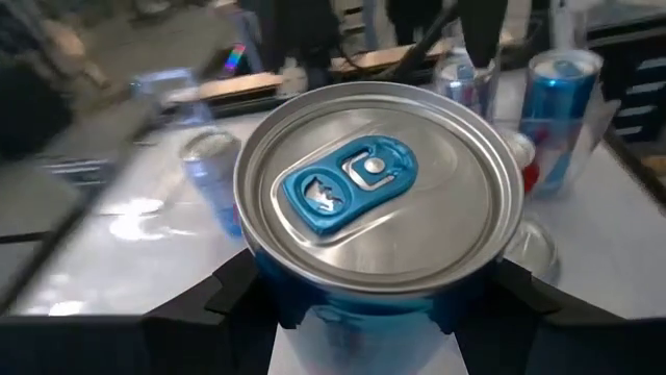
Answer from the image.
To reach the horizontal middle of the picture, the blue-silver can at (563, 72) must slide left.
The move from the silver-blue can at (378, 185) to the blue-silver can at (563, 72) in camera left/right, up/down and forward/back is 18.5 centimetres to the right, 10.0 centimetres up and 21.2 centimetres forward.
